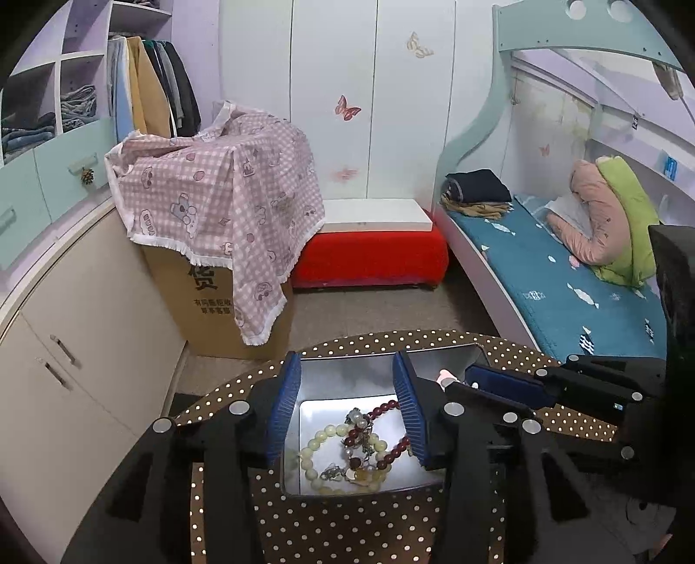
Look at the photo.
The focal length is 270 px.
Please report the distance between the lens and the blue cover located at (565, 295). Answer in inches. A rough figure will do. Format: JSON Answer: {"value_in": 30}
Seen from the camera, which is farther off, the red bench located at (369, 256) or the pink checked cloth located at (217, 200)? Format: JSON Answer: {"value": "red bench"}
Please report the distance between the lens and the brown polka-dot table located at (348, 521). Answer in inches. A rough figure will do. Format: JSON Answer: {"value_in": 6}
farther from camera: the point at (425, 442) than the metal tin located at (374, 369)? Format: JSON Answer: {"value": false}
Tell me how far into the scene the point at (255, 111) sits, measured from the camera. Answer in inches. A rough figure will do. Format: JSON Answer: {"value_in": 39}
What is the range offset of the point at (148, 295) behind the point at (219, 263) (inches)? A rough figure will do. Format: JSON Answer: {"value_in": 4}
